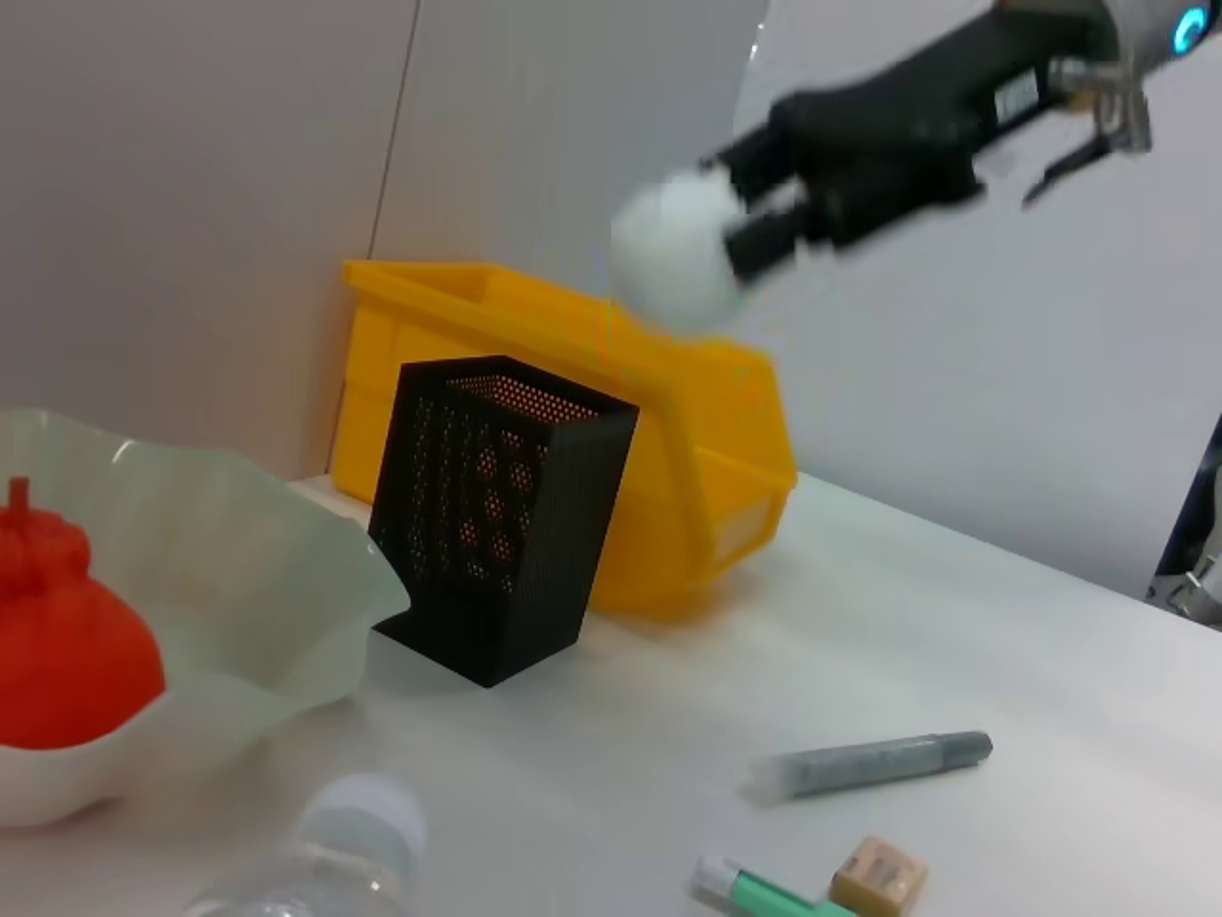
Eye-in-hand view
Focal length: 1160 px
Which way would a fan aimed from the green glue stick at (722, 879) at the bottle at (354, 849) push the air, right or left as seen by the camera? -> left
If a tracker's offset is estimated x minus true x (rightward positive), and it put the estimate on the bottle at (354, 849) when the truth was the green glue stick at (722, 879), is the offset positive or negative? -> negative
